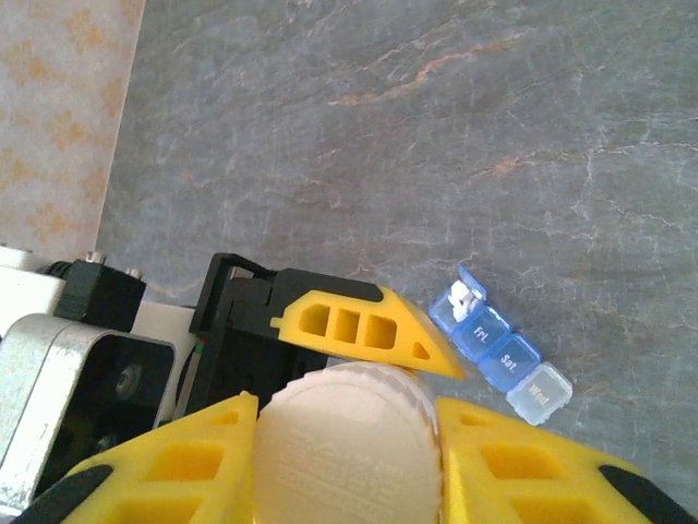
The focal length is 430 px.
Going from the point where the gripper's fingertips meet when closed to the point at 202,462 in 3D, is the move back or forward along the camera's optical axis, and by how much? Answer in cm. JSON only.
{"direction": "back", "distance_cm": 2.2}

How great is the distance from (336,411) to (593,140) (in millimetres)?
310

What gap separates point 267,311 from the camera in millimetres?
151

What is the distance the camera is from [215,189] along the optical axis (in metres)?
0.51

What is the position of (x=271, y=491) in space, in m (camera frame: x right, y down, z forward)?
(-0.015, 0.043, 0.077)

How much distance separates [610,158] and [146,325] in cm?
31.2

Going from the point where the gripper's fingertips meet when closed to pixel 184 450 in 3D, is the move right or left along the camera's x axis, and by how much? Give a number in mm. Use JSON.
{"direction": "left", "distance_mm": 28}

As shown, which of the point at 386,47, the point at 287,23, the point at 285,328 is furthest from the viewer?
the point at 287,23

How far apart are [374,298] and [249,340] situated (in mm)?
54

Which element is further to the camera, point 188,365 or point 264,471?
point 188,365

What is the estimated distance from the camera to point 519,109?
33.3 cm

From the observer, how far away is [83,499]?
0.06m

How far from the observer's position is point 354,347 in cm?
14.2

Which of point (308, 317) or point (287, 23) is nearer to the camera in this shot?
point (308, 317)

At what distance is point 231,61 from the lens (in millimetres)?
498

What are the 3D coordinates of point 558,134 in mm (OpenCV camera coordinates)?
(155, -93, 318)

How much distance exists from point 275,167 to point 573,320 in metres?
0.32

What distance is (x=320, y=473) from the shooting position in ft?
0.25

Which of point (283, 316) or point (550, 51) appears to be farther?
point (550, 51)

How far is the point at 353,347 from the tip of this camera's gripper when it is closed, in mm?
49

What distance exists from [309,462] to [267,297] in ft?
0.27

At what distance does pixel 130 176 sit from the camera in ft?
1.95

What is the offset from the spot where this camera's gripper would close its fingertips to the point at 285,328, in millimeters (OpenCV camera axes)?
(-24, -11, 54)

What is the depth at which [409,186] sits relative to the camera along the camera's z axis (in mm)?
379

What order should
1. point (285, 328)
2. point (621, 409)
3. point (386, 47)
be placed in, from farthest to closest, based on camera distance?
point (386, 47), point (621, 409), point (285, 328)

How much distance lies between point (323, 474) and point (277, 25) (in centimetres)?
49.1

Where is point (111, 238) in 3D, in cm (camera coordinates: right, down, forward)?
(-35.0, -2.9, 61.3)
